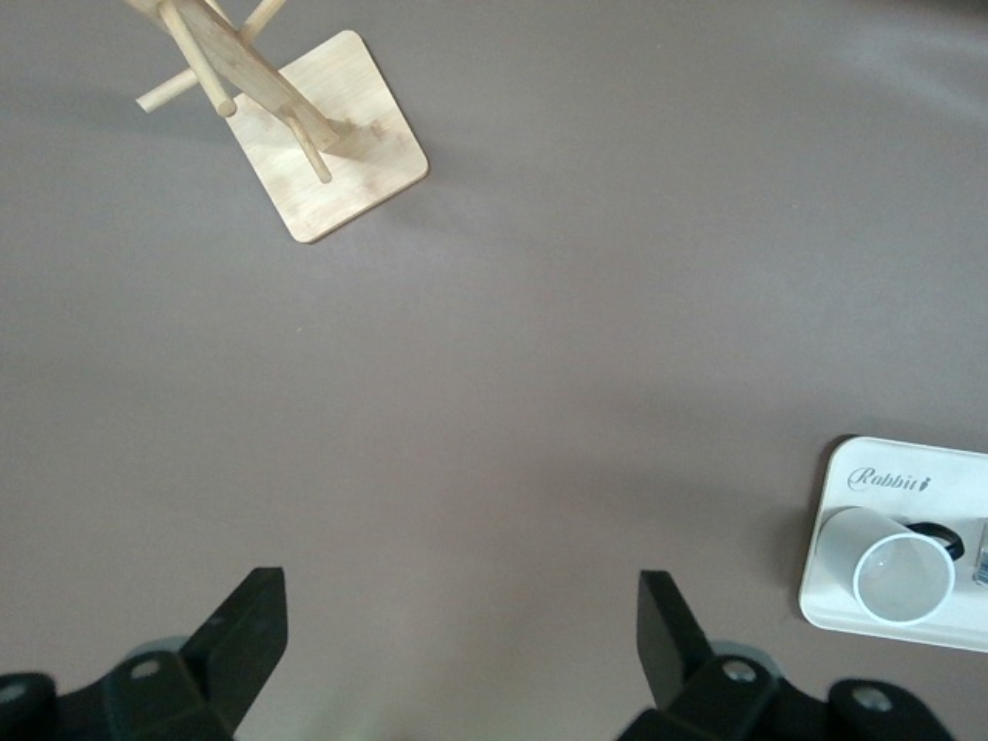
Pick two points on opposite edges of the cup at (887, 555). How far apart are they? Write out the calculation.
True size: about 10.2 cm
Opposite edges: (873, 618), (896, 520)
Size in pixels = sqrt((896 - 873)^2 + (618 - 520)^2) = 101 px
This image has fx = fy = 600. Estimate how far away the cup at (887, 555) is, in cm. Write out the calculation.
Depth = focal length * true size / size in pixels = 600 * 10.2 / 101 = 60.6 cm
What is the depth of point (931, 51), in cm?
59.1
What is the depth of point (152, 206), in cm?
62.9
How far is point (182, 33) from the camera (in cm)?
31.2
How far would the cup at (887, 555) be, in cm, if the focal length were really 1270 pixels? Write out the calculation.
Depth = focal length * true size / size in pixels = 1270 * 10.2 / 101 = 128.3 cm
